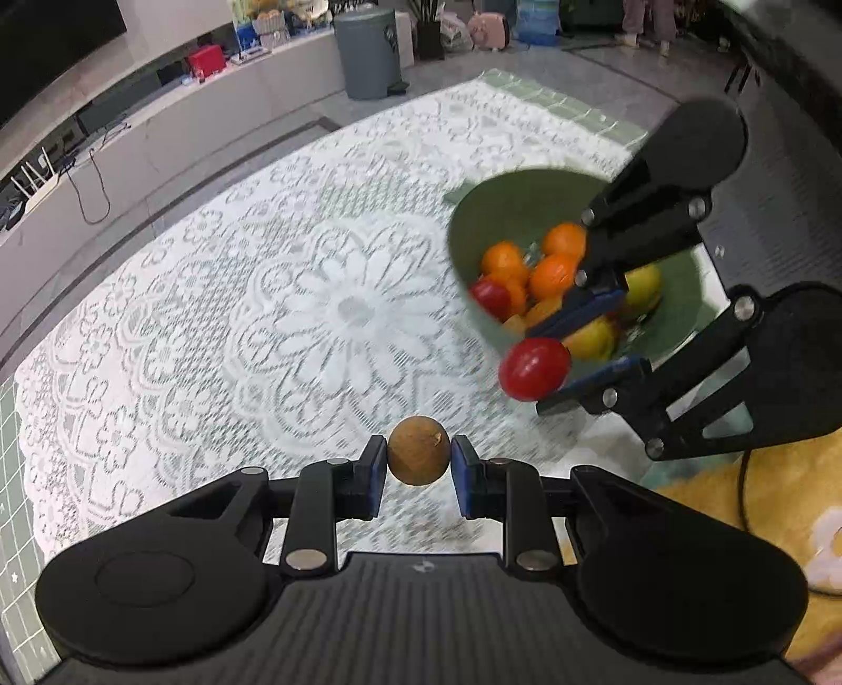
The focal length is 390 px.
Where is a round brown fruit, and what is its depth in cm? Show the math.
Position in the image: (420, 457)
Edges: (419, 416), (419, 486)
Apparent size = 486 - 416 = 70 px
Physical size: about 2.8 cm
Distance from the camera = focal length * physical size / apparent size = 390 * 2.8 / 70 = 15.6 cm
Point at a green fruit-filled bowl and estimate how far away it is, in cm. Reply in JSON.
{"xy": [505, 201], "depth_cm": 31.3}
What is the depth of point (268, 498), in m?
0.095
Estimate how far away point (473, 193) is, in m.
0.289
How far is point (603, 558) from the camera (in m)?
0.054
